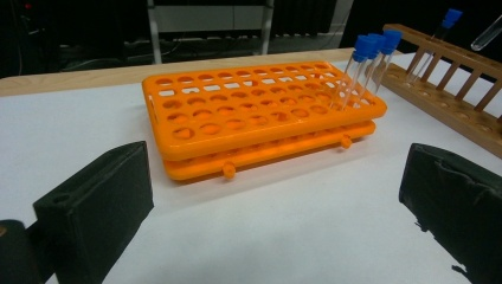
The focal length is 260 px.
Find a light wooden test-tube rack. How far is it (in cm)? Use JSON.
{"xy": [464, 116], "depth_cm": 35.4}
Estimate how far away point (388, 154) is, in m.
0.294
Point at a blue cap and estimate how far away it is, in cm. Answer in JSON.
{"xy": [454, 14], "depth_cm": 33.7}
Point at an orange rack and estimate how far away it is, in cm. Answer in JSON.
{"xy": [237, 117], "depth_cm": 23.4}
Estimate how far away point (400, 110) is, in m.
0.374
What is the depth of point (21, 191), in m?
0.208
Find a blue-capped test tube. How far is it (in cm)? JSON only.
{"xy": [349, 88], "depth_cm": 25.5}
